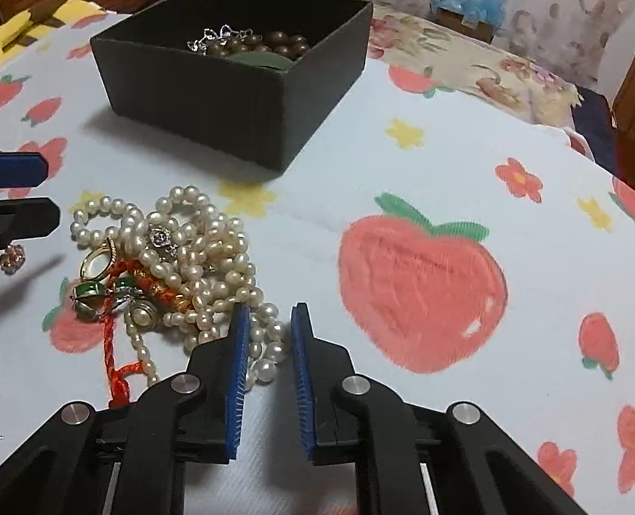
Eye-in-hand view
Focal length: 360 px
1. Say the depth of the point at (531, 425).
11.7cm
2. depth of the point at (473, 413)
7.2cm
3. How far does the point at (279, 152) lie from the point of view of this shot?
16.1cm
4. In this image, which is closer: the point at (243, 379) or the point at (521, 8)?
The point at (243, 379)
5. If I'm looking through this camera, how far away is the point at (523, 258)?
16.0cm
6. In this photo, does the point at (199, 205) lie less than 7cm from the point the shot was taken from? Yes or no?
No
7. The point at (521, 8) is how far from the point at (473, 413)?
206.6cm
